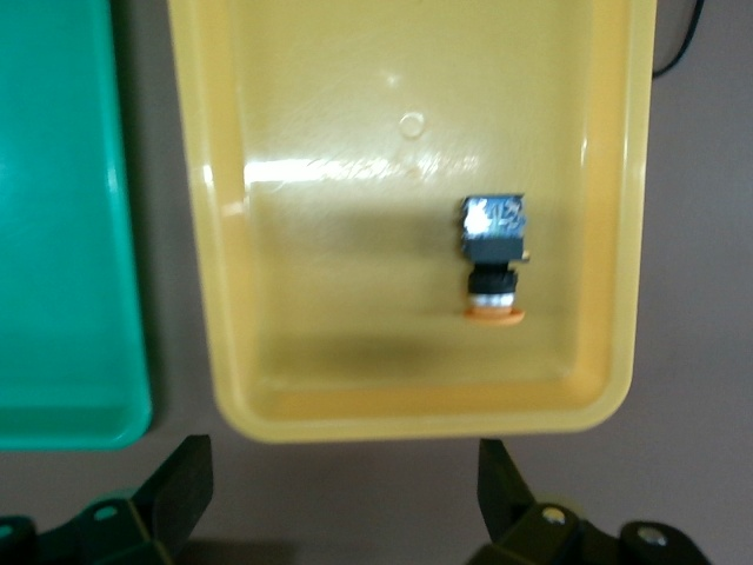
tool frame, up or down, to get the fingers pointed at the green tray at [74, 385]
Down

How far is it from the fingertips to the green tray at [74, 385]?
About 25.5 centimeters

